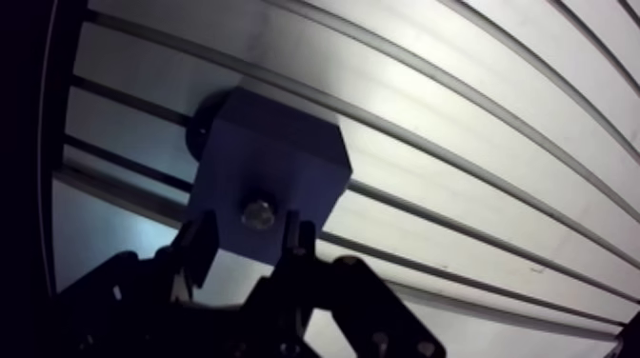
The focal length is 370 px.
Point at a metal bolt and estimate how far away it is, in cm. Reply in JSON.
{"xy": [258, 216], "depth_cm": 18.6}
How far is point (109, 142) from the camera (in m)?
0.243
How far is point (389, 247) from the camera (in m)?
0.299
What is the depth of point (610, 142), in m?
0.257
